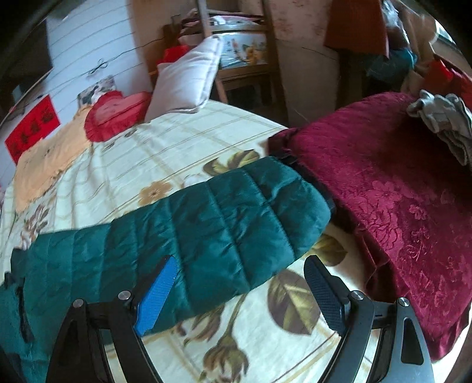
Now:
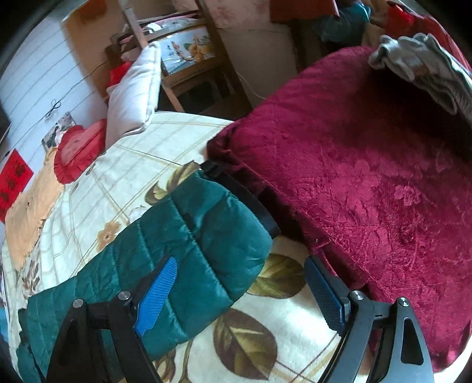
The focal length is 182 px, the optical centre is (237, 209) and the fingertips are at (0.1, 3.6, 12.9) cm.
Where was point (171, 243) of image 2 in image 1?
[245, 206]
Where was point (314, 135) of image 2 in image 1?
[357, 156]
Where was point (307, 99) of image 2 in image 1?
[355, 126]
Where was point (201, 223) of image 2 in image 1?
[276, 194]
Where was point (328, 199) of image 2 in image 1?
[365, 202]
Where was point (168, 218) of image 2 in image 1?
[244, 185]
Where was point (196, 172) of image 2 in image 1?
[269, 157]
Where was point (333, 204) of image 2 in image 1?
[368, 205]
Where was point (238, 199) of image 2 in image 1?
[310, 183]
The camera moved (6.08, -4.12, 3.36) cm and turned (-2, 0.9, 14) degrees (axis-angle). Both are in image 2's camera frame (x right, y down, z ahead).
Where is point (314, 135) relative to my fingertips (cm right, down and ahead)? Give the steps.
Match in image 1: (357, 156)
Lens distortion: too large to triangulate
Depth ~ 17.6 cm
Right of the camera ~ 8.4 cm
Down from the camera ~ -8.0 cm
From the fingertips = (right, down, depth) - fingertips = (8.4, -8.0, 17.6) - (0.1, 3.6, 12.9) = (8.3, -11.6, 4.7) cm
Would the fingertips close on that exact spot? no
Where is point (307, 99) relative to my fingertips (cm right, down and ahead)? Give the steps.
Match in image 1: (355, 126)
Lens distortion: too large to triangulate
Depth ~ 20.2 cm
Right of the camera ~ 9.6 cm
Down from the camera ~ -15.0 cm
From the fingertips = (right, down, depth) - fingertips = (9.6, -15.0, 20.2) - (0.1, 3.6, 12.9) = (9.5, -18.6, 7.3) cm
Would the fingertips close on that exact spot? no
